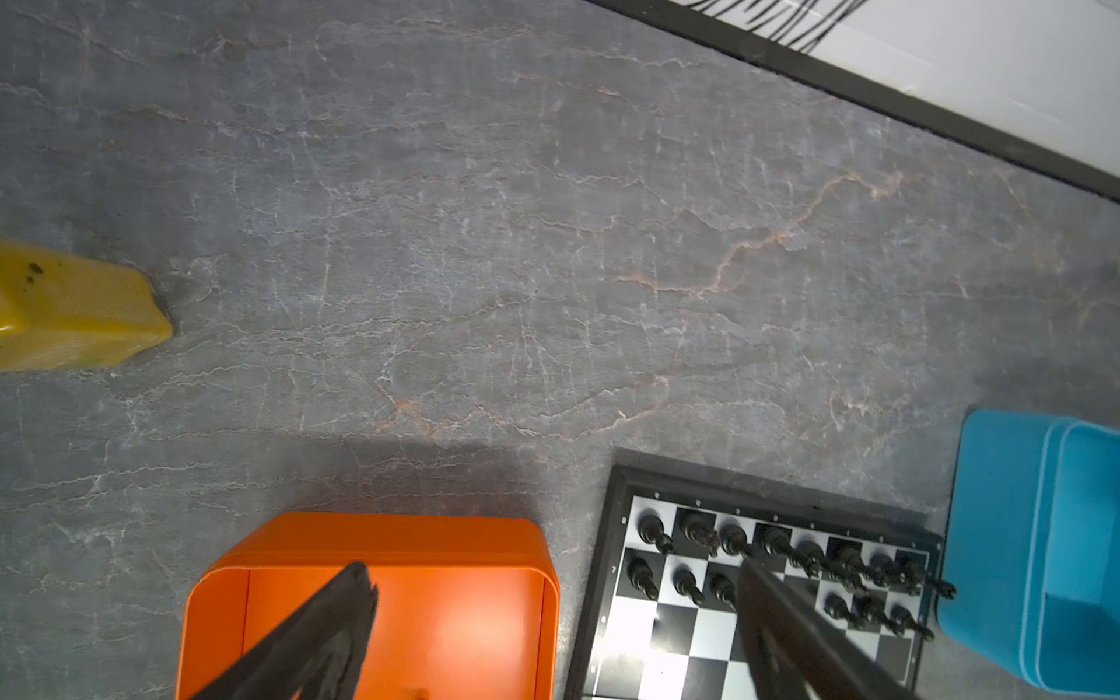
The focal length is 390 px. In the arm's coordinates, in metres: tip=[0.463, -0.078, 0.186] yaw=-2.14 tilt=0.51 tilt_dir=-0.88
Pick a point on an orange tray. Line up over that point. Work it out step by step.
Orange tray: pixel (433, 604)
Going straight down, the gripper lands at: (506, 442)
Gap right in the picture ≈ -0.048 m
Gap up in the picture ≈ -0.098 m
Picture right, in the arm's axes = (cos(yaw), sin(yaw)) = (cos(-2.14), sin(-2.14)) = (-0.539, -0.842)
Picture up, in the arm's axes = (-sin(yaw), cos(yaw)) = (0.842, -0.539)
Move = gap right × picture right + gap up × picture up = -0.048 × (-0.539, -0.842) + (-0.098) × (0.842, -0.539) = (-0.057, 0.093) m
New position = tip + move = (0.463, -0.078) + (-0.057, 0.093) = (0.406, 0.015) m
Length of the move = √((-0.057)² + 0.093²) = 0.109 m
Lined up already (within 0.02 m)? 0.109 ≥ 0.02, so no
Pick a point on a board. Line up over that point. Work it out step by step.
Board: pixel (655, 650)
Going straight down, the gripper lands at: (506, 442)
Gap right in the picture ≈ 0.102 m
Gap up in the picture ≈ -0.135 m
Picture right, in the arm's axes = (cos(yaw), sin(yaw)) = (cos(-2.14), sin(-2.14)) = (-0.539, -0.842)
Picture up, in the arm's axes = (-sin(yaw), cos(yaw)) = (0.842, -0.539)
Move = gap right × picture right + gap up × picture up = 0.102 × (-0.539, -0.842) + (-0.135) × (0.842, -0.539) = (-0.169, -0.013) m
New position = tip + move = (0.463, -0.078) + (-0.169, -0.013) = (0.294, -0.091) m
Length of the move = √((-0.169)² + (-0.013)²) = 0.169 m
Lined up already (within 0.02 m)? 0.169 ≥ 0.02, so no
